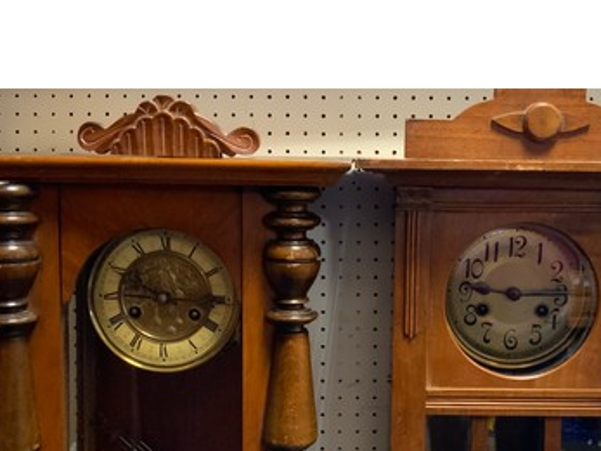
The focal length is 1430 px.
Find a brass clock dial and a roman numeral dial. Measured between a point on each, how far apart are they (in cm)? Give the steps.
Brass clock dial: at (522, 299), depth ≈ 151.1 cm
Roman numeral dial: at (161, 300), depth ≈ 148.9 cm
Gap in the image plane ≈ 37.8 cm
Depth gap = 151.1 − 148.9 = 2.2 cm
Distance = √(gap in the image plane² + depth gap²) = √(37.8² + 2.2²) = 37.9 cm
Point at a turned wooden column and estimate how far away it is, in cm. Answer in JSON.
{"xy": [11, 434], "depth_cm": 143.0}
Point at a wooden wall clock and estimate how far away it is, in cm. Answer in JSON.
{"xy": [149, 415], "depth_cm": 151.9}
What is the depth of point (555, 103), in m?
1.473
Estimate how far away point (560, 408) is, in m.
1.500
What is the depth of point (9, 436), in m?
1.429
